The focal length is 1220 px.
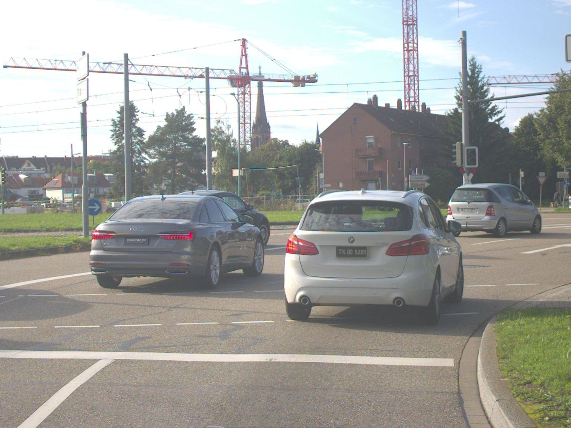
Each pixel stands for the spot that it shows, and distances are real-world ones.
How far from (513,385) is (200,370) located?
2808 mm

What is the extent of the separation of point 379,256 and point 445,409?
4.85 metres

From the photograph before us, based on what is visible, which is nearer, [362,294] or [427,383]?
[427,383]

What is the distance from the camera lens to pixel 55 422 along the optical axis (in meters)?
8.17

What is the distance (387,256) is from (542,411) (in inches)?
214

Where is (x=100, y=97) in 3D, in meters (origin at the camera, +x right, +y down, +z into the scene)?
(-4.71, -2.93, 31.00)

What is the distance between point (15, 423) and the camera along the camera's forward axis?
325 inches

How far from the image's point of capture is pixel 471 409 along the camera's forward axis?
8.91m

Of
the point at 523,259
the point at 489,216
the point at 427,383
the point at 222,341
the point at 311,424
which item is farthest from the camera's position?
the point at 489,216

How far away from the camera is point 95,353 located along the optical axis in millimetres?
11436

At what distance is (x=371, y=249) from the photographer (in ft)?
44.0

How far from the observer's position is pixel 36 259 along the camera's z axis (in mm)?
26101

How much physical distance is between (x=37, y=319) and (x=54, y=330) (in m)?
1.26

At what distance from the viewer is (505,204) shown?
3485 centimetres

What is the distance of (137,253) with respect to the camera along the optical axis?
1784 centimetres

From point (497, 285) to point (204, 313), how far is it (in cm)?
609

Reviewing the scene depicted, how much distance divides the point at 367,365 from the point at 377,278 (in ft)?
8.53

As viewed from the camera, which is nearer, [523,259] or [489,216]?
[523,259]

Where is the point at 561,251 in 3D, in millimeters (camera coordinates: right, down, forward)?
(6331, 868, 28136)

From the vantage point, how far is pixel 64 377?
10.0 meters

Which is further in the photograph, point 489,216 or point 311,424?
point 489,216

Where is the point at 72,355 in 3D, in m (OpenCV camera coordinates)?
(-1.98, 1.31, 11.31)

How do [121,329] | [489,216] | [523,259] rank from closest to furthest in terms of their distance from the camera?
[121,329] < [523,259] < [489,216]
